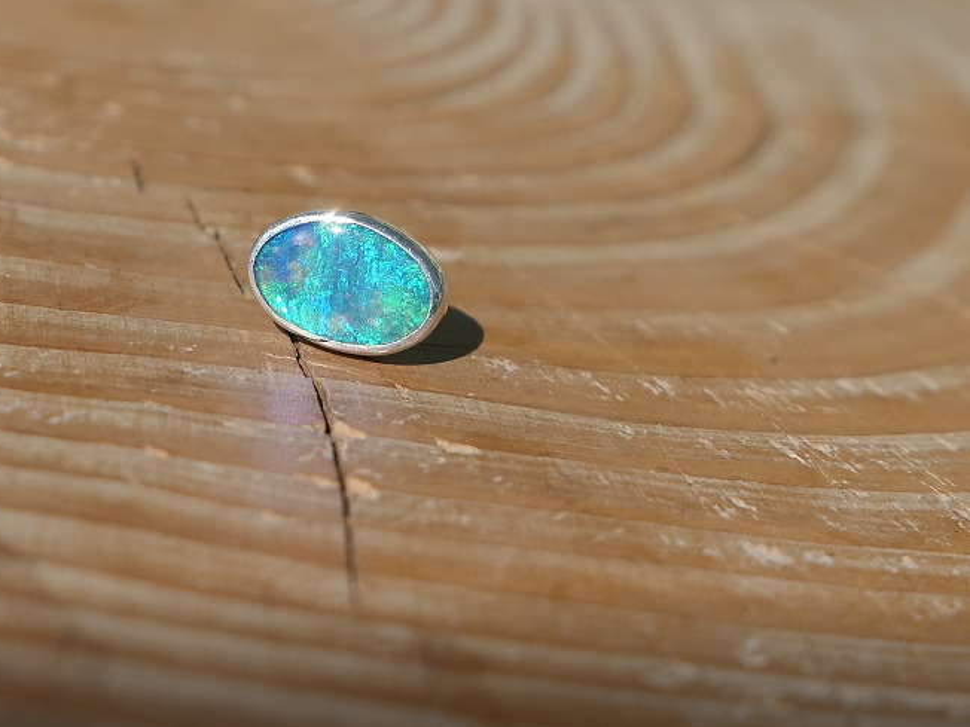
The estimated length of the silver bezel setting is 0.011 m.
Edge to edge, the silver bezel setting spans 0.007 m.
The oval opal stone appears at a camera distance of 0.094 m.
